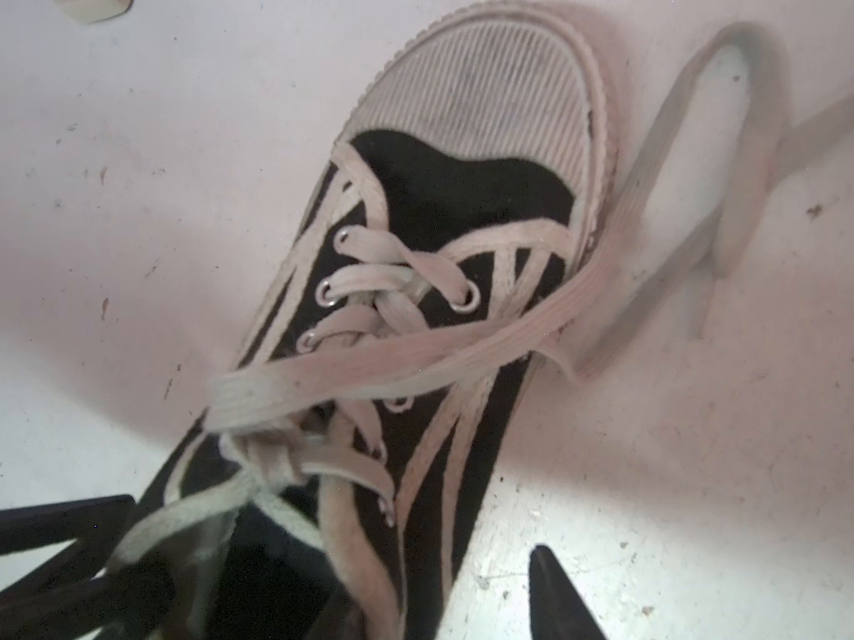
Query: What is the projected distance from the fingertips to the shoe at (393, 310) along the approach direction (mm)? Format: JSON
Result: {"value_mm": 53}
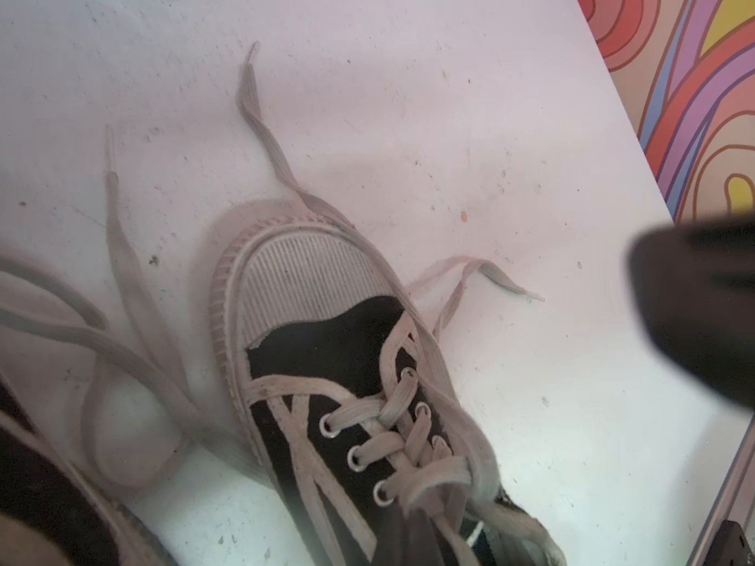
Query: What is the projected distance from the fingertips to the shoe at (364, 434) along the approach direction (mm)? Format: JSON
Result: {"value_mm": 49}
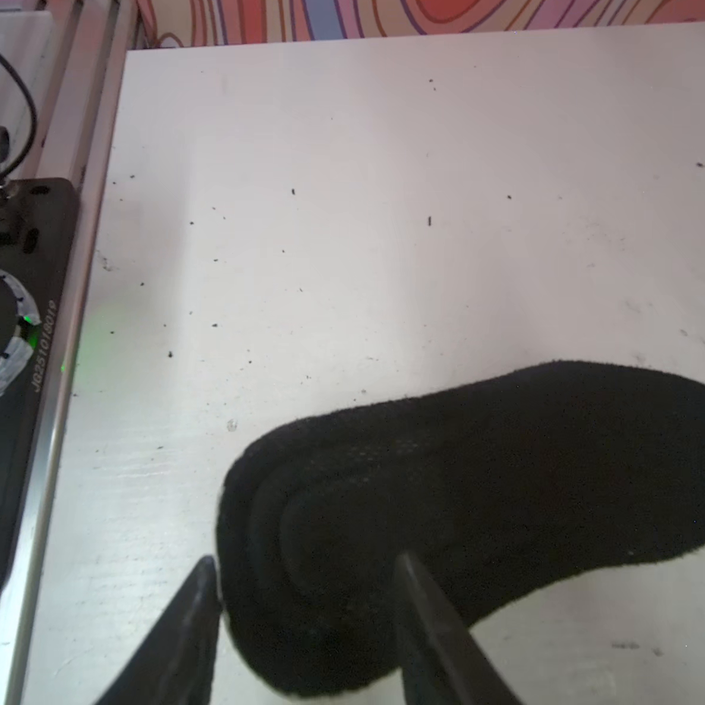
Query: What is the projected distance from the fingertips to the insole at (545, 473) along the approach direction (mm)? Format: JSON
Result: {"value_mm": 65}
